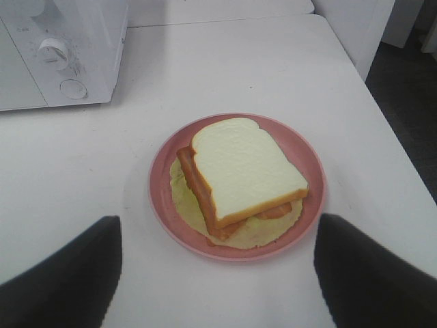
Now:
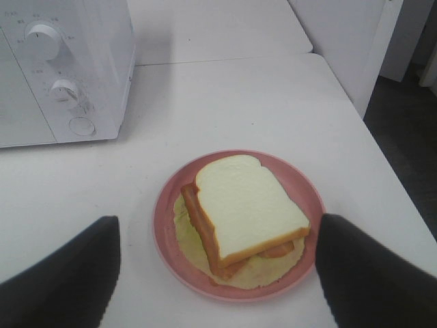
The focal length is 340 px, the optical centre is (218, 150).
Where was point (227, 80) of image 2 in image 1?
[224, 42]
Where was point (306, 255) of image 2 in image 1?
[303, 216]
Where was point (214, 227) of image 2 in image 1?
[211, 190]
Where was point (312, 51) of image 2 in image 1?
[313, 12]
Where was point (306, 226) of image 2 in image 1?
[305, 188]
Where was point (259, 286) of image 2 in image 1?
[256, 247]
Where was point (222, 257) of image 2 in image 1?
[219, 218]
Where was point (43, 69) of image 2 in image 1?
[29, 26]
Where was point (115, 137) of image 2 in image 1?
[108, 100]
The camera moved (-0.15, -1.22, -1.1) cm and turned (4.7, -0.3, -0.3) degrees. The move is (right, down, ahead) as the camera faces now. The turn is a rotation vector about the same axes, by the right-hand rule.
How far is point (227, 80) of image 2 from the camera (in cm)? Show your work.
Match in image 1: (224, 42)
Lens distortion: small
Corrected for the turn = (224, 42) rotated by (-4.7, 0.3, 0.3) degrees = (226, 72)
Parallax in y = 72 - 80 = -8 px, too small to triangulate
Estimated depth: about 67.1 cm
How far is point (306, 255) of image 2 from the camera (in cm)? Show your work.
Match in image 1: (303, 216)
Lens distortion: small
Corrected for the turn = (303, 216) rotated by (-4.7, 0.3, 0.3) degrees = (306, 246)
Parallax in y = 246 - 255 = -9 px, too small to triangulate
Estimated depth: about 38.0 cm
